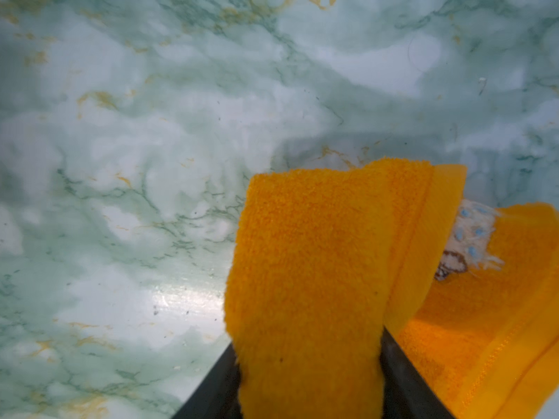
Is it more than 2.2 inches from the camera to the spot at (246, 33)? yep
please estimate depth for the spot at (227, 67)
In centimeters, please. 13.3 centimeters.
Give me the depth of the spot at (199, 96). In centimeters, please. That's 13.7 centimeters.
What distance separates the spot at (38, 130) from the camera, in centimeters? 15.0 centimeters from the camera.
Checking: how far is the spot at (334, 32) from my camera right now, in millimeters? Maybe 125 millimeters.
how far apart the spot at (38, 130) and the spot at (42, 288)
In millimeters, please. It comes to 89 millimeters.
